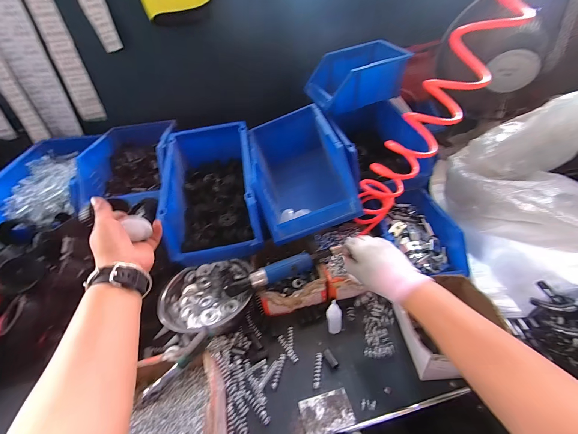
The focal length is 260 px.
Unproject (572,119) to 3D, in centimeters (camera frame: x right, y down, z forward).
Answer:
(51.2, -17.5, 46.4)

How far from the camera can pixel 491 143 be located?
53.4 centimetres

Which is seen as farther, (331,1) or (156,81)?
(331,1)

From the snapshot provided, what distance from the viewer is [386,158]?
68.4 centimetres

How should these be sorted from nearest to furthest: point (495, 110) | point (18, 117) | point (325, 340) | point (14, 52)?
point (325, 340)
point (14, 52)
point (18, 117)
point (495, 110)

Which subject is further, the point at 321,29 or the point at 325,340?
the point at 321,29

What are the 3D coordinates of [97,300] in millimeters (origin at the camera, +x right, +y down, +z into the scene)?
(-214, 93, 287)

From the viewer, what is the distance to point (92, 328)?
266mm

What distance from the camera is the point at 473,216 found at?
546 millimetres

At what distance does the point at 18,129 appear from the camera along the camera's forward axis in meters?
0.768

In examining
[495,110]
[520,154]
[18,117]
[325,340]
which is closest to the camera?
[325,340]

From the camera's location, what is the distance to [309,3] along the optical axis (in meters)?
1.126

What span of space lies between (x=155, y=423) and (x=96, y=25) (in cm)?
92.0

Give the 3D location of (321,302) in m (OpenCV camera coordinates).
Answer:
(0.067, 0.172, 0.521)

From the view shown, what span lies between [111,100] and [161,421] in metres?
0.854

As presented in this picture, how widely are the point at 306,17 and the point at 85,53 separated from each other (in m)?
0.904

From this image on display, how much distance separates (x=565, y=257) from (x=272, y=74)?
1304 mm

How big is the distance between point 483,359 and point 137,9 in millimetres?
1015

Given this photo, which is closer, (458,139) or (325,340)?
(325,340)

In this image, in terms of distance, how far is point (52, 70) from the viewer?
715mm

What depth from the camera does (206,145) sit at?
2.269 feet

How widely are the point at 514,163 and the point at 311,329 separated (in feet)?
1.812

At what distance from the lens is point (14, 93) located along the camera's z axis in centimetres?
71.7
